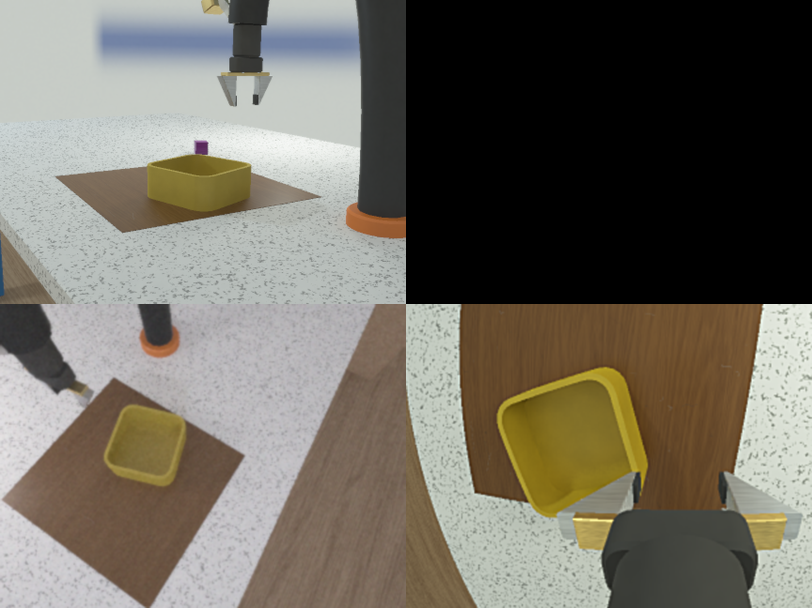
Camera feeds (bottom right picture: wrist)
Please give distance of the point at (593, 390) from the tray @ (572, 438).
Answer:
approx. 5.8 cm
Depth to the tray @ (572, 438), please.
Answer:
approx. 32.0 cm
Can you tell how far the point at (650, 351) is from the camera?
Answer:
approx. 27.1 cm
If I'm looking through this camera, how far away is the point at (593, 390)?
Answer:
approx. 29.5 cm
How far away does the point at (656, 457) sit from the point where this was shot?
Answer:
approx. 30.9 cm
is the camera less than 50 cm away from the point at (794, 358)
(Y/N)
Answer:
Y
